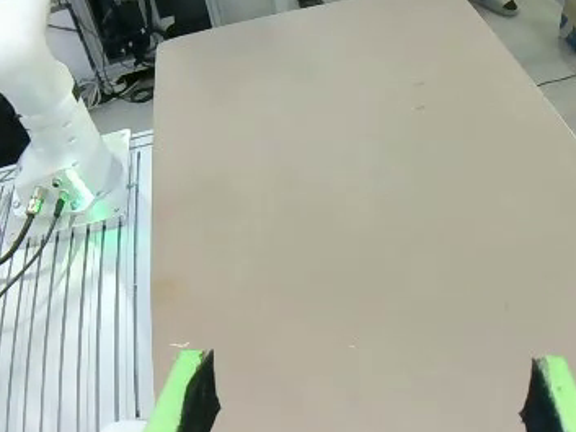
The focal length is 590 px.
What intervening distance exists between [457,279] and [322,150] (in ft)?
0.920

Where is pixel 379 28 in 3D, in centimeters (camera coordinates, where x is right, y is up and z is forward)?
(16.2, 33.8, 100.3)

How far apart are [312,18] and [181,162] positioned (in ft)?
1.364

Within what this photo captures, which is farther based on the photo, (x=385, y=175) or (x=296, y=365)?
(x=385, y=175)

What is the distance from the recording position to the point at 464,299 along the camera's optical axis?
0.616 metres

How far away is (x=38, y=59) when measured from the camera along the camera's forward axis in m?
0.800

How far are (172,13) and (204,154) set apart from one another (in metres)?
2.090

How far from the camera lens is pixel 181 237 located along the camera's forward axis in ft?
2.455

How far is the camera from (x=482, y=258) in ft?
2.122

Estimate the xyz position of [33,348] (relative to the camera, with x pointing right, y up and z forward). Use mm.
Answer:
(-399, -208, 840)

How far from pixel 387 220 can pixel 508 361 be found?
23.4 cm

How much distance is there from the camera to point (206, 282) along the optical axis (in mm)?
693

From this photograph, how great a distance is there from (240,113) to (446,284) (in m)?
0.438

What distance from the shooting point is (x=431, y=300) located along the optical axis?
624mm

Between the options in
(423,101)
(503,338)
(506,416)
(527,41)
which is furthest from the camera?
(527,41)

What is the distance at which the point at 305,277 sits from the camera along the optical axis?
675 millimetres

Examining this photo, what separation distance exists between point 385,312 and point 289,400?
0.469ft

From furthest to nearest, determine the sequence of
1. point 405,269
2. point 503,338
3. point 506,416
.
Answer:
1. point 405,269
2. point 503,338
3. point 506,416

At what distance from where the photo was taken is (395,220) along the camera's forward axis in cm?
70.7

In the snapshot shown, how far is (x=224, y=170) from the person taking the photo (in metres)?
0.817

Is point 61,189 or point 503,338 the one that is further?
point 61,189

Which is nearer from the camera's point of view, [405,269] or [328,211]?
[405,269]

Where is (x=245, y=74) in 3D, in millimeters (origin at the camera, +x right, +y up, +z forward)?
(-74, 241, 970)
